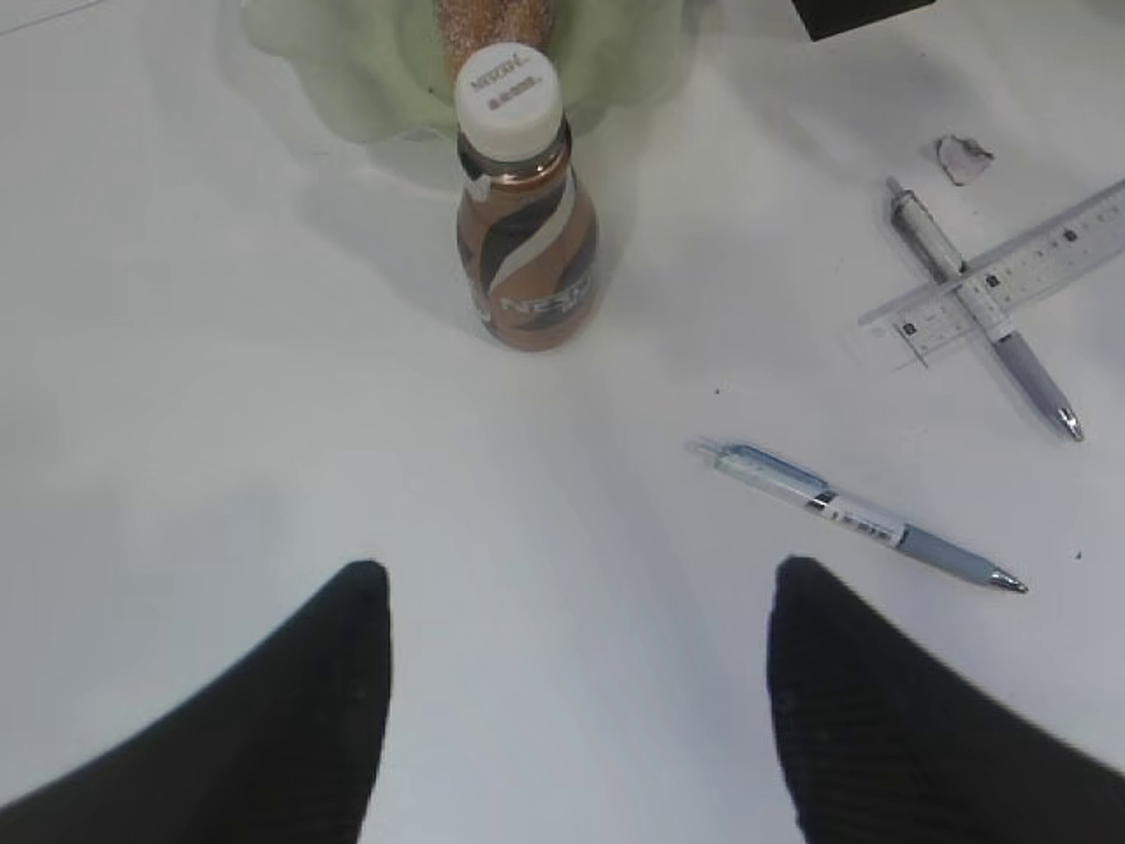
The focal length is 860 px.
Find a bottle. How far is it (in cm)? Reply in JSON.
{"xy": [524, 218], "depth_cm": 29.7}
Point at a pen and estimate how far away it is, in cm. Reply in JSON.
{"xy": [760, 470], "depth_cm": 38.0}
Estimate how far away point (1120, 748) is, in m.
0.353
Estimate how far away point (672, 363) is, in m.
0.402
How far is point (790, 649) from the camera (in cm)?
10.8
